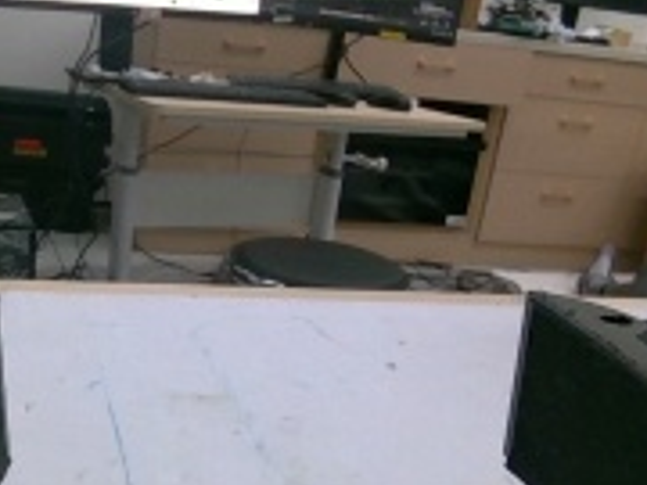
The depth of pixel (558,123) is 324.8 centimeters.
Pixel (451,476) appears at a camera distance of 30.4 centimeters.
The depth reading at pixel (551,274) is 330.0 centimeters.
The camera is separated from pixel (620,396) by 9.0 centimeters.
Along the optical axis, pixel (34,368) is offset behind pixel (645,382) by 24.7 centimeters.
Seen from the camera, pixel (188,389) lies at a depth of 33.8 centimeters.
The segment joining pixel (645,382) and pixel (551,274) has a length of 332.7 centimeters.
